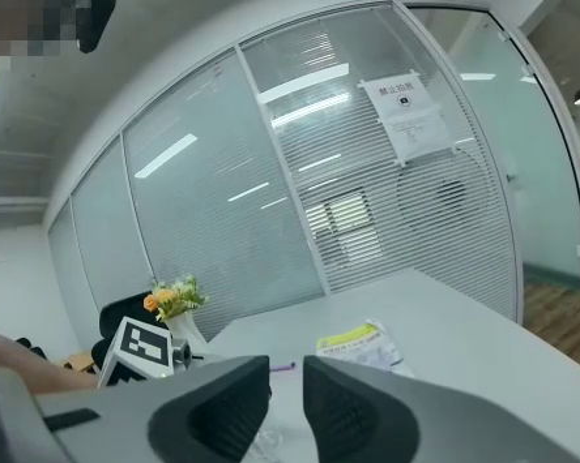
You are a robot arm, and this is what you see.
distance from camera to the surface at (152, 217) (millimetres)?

approx. 1170 millimetres

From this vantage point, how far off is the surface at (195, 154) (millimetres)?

approx. 1098 millimetres

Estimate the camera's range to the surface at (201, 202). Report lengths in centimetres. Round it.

approx. 109 centimetres

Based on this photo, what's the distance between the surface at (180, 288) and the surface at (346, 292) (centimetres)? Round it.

approx. 72 centimetres

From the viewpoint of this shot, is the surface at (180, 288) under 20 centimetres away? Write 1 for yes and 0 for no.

0

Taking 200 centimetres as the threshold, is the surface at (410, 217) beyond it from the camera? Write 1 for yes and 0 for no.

0

